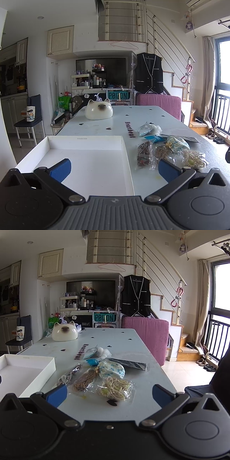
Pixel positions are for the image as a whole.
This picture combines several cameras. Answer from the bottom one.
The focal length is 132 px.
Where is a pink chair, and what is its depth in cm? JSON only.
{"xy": [146, 334], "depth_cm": 192.6}
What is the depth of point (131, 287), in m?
1.802
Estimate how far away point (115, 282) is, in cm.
221.9
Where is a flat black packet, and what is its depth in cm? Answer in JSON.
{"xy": [130, 365], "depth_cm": 49.6}
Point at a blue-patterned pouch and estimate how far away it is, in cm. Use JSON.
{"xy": [111, 369], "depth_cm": 40.6}
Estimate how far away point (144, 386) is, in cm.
38.1
